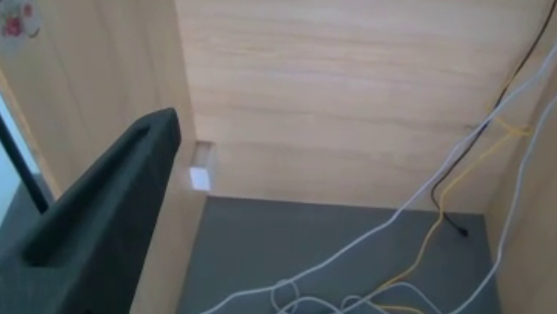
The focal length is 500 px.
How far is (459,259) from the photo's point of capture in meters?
1.24

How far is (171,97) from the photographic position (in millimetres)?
1006

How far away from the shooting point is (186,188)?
3.867ft

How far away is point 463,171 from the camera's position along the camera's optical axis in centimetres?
121.5

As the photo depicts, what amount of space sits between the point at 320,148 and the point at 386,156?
0.16 metres

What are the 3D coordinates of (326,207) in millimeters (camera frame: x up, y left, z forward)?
(-132, -129, 1354)

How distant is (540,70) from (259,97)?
0.58 m

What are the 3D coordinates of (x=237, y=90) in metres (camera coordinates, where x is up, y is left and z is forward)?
(0.141, 0.084, 1.110)

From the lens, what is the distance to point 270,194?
1.36 metres

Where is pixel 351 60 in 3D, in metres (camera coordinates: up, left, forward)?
(0.191, -0.146, 1.020)

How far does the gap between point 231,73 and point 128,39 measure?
32.6 cm

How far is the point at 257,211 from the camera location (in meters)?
1.35

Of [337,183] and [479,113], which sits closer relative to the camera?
[479,113]

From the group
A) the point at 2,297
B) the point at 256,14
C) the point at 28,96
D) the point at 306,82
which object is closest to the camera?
the point at 2,297

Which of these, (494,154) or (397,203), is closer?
(494,154)

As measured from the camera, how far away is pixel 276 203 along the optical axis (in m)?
1.36

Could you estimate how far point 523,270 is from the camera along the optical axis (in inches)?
41.58

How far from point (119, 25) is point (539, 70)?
77.0 centimetres

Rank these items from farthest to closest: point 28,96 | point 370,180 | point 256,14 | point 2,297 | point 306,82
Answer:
point 370,180, point 306,82, point 256,14, point 28,96, point 2,297

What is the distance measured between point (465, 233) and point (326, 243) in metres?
0.36

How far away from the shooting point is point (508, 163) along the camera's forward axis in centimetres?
117.7

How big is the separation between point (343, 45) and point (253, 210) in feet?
1.78

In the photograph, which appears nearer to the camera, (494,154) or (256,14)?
(256,14)
